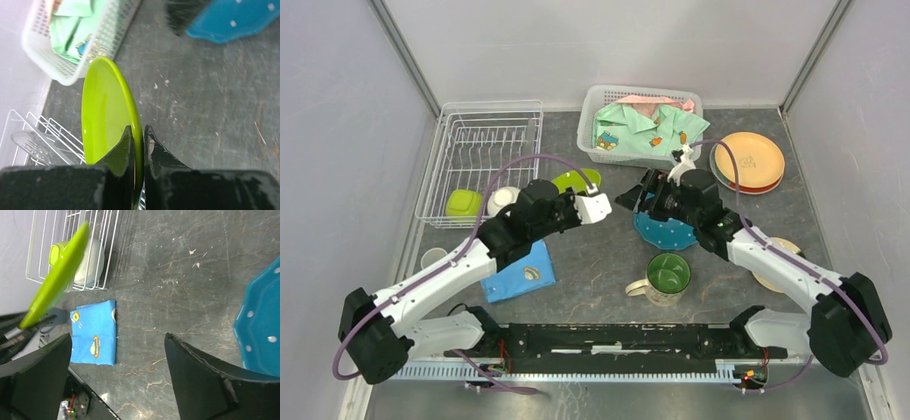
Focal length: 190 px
1. Is the separation between the folded blue cloth @ (95,333) and the tool tip below 50 centimetres? Yes or no?
Yes
